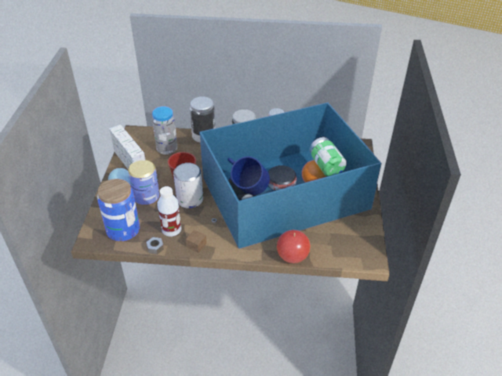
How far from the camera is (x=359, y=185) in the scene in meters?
1.43

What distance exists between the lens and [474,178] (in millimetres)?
3019

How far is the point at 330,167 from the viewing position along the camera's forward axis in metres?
1.46

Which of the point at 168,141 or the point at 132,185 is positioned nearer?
the point at 132,185

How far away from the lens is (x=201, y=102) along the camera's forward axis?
1.67 metres

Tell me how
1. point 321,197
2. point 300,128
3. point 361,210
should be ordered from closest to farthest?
point 321,197 → point 361,210 → point 300,128

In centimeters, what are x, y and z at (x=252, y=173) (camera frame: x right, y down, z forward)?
(0.5, -4.0, 148.3)

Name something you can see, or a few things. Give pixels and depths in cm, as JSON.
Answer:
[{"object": "can", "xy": [143, 182], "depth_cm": 146.1}]

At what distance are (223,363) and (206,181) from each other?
959mm

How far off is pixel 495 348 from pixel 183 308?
132.9cm

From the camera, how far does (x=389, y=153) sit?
1769mm

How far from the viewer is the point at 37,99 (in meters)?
1.46

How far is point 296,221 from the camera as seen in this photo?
4.666 feet

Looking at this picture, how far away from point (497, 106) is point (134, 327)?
106.45 inches

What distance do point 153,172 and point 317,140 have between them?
0.46m

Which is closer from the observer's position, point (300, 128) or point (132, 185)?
point (132, 185)

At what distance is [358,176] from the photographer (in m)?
1.40

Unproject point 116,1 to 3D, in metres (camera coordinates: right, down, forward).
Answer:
(-1.171, -1.628, 4.691)
